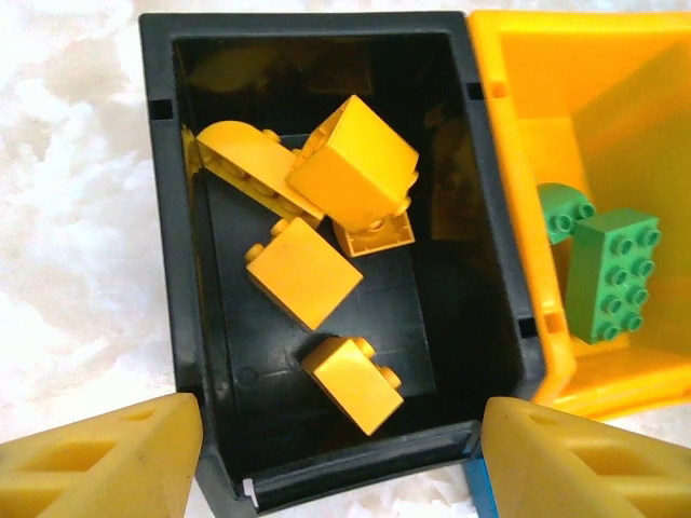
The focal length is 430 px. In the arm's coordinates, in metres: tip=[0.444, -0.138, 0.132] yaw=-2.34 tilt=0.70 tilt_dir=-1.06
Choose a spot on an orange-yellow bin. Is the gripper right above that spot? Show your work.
Orange-yellow bin: pixel (507, 162)
Spot straight below the gripper: (285, 383)
Error right in the image ≈ 0.070 m
Error up in the image ≈ 0.083 m
Image right, in the arm's axes = (cos(yaw), sin(yaw)) = (cos(-2.34), sin(-2.34)) = (-0.696, -0.718)
Image up, in the arm's axes = (-sin(yaw), cos(yaw)) = (0.718, -0.696)
Move = error right × image right + error up × image up = 0.070 × (-0.696, -0.718) + 0.083 × (0.718, -0.696) = (0.011, -0.108) m
Target = tip + move = (0.444, -0.138) + (0.011, -0.108) = (0.455, -0.246) m
Distance to move = √(0.011² + (-0.108)²) = 0.109 m
Lined up (within 0.02 m)? 0.109 ≥ 0.02, so no
